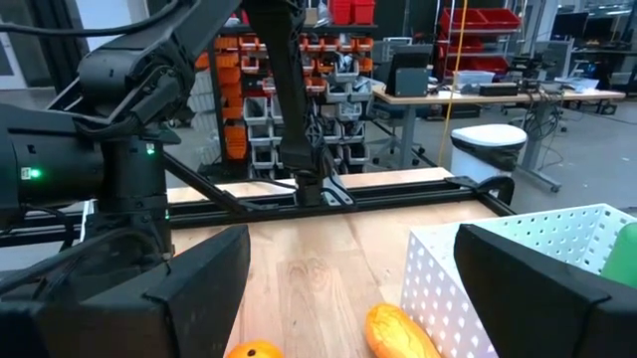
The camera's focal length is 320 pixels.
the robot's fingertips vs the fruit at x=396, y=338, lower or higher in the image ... higher
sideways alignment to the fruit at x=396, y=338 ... right by 6.8 cm
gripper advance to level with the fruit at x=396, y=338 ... 15.5 cm
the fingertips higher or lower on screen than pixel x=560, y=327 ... higher
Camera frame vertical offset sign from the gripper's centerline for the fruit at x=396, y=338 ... down
